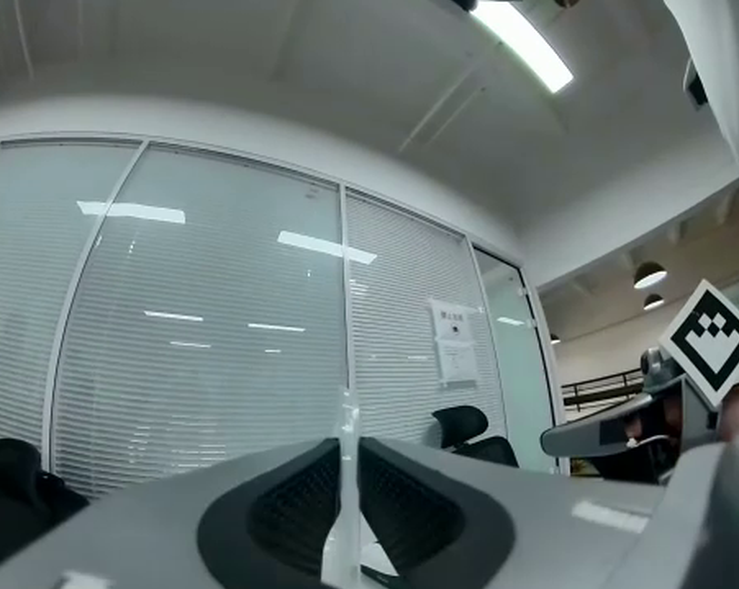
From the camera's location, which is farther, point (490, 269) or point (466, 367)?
point (490, 269)

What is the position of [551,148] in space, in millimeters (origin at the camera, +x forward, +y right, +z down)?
(2309, 2074, -1709)

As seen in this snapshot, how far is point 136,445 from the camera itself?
479 mm

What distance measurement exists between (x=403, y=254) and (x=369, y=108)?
4.899 ft

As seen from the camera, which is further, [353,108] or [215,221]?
[353,108]

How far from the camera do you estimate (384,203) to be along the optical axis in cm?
158.0

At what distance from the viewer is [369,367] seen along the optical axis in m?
1.024

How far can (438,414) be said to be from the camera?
1011mm

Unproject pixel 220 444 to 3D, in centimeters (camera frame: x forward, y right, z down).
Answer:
(61.9, -47.3, 47.1)

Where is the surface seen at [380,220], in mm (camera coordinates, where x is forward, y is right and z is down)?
(1494, 72, -457)

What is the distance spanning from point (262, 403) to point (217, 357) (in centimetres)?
22.4

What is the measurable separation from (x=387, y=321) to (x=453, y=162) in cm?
221.4

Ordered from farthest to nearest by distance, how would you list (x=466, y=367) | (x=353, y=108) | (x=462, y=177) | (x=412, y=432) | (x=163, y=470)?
(x=462, y=177), (x=353, y=108), (x=466, y=367), (x=412, y=432), (x=163, y=470)

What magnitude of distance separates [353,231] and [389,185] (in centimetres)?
63.4

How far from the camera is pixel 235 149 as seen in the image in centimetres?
112.2

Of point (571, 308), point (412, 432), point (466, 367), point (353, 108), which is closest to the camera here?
point (412, 432)

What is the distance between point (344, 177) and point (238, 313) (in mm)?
1097

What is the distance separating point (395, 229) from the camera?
1530mm

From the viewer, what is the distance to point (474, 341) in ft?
4.879

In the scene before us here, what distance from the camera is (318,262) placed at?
1.115 m

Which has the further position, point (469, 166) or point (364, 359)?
point (469, 166)

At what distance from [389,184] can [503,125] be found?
161.6 centimetres

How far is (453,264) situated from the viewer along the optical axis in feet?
5.642
